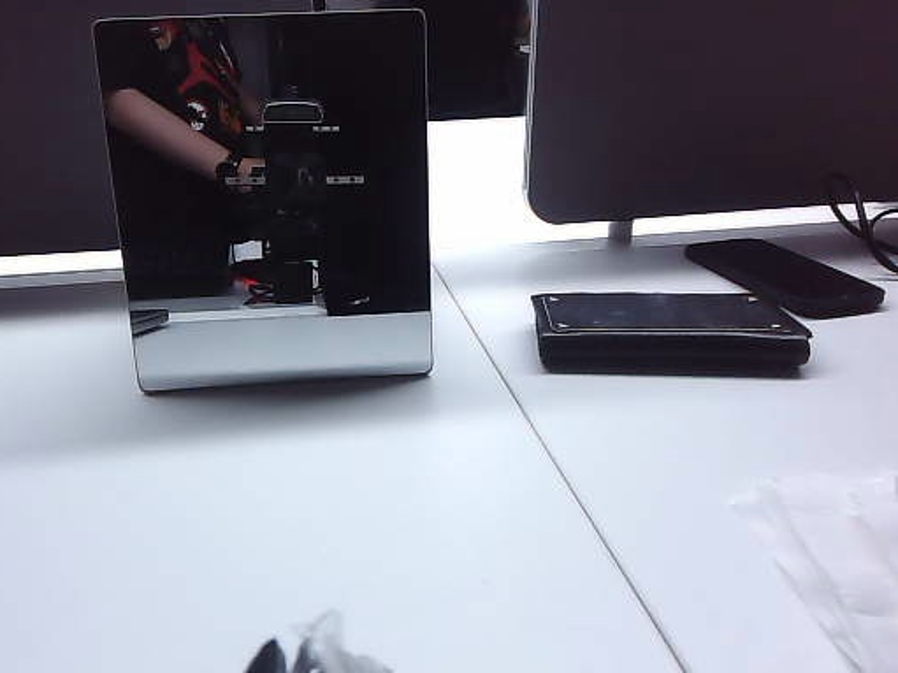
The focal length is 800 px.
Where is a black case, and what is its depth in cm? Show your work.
Pixel: (591, 331)
Edge pixels: (536, 333), (809, 333)
Apparent span = 809 - 536 = 273 px
Real span ~ 17.6 cm
Depth = focal length * real span / apparent span = 800 * 17.6 / 273 = 51.6 cm
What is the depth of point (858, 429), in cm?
46.6
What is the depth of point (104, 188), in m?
0.73
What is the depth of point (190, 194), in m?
0.49
